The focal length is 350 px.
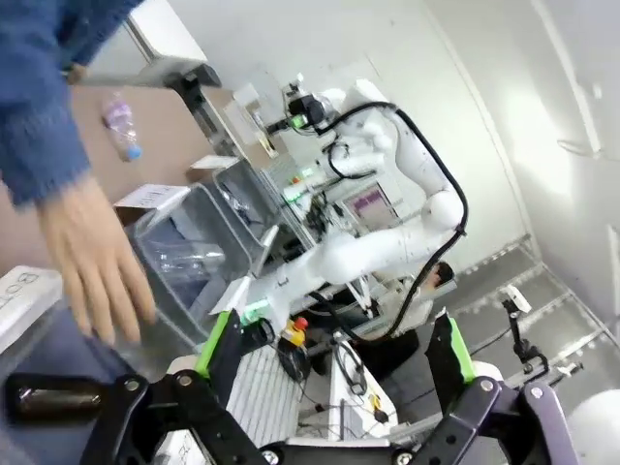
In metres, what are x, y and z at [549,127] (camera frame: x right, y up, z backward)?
(1.771, 0.940, -2.140)

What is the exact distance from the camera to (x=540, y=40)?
5.363ft

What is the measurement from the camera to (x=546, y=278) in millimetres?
3132

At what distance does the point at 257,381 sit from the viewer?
971 mm

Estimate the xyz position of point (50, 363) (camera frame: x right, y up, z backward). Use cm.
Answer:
(-32.7, -13.9, -32.6)

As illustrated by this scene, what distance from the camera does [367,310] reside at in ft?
7.712

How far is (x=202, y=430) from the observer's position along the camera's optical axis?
0.081 m

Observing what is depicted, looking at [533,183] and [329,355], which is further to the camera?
[533,183]

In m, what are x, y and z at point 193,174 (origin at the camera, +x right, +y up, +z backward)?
(-0.332, 0.203, -0.883)

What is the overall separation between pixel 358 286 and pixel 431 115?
2.049 meters

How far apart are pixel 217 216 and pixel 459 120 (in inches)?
129.23

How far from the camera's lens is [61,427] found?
0.278m

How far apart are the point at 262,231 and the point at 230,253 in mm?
242

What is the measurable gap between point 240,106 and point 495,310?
9.853ft

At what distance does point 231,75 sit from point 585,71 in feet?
10.456

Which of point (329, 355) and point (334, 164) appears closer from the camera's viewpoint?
point (329, 355)

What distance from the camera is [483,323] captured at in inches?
125.22

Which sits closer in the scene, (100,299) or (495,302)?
(100,299)

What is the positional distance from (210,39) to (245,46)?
15.63 inches

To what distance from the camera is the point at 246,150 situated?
6.380ft

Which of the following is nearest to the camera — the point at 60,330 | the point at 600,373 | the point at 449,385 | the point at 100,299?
the point at 449,385

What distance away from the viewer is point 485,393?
9.1 cm

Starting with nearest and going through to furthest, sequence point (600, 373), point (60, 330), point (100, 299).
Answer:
1. point (100, 299)
2. point (60, 330)
3. point (600, 373)
